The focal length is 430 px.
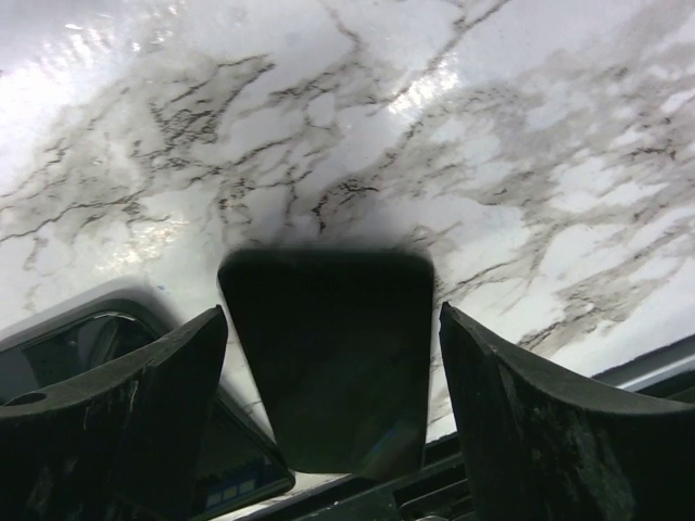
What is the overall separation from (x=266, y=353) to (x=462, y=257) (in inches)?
3.52

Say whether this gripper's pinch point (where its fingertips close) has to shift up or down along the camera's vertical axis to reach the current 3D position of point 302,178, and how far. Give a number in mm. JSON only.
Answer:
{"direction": "up", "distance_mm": 49}

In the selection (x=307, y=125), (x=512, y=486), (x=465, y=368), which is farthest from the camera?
(x=307, y=125)

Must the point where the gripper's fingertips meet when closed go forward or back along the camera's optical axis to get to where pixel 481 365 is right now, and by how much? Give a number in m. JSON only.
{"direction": "back", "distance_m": 0.048}

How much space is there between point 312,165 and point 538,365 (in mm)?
93

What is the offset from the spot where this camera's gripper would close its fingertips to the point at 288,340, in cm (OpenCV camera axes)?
(-1.9, 1.2, 2.4)

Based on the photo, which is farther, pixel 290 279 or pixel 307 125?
pixel 290 279

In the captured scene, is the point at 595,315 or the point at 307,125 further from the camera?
the point at 595,315

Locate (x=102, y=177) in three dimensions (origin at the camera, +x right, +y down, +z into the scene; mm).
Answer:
(-80, -28, 136)

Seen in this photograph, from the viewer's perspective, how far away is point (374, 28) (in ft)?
0.412

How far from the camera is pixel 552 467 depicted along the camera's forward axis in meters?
0.066

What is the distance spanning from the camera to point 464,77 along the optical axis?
0.137 m

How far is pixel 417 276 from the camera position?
165 mm

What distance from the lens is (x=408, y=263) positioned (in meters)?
0.169

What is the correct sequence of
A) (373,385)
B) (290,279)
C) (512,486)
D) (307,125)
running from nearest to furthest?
(512,486) < (307,125) < (290,279) < (373,385)

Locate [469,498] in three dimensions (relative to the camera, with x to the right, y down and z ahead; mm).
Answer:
(74, 146, 261)

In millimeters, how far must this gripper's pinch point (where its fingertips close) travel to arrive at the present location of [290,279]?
23

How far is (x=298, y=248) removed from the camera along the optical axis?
0.161 metres

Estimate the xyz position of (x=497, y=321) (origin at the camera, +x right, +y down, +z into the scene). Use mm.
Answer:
(68, 27, 197)

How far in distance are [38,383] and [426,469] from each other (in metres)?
0.201

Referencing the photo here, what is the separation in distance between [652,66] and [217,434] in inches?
8.96

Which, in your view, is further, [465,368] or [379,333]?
[379,333]

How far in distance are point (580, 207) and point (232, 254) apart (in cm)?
13.8

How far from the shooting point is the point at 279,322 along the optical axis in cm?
16.8

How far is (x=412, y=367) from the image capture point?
0.611 ft

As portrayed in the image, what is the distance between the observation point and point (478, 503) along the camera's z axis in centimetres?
10.8

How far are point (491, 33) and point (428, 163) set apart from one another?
0.145 ft
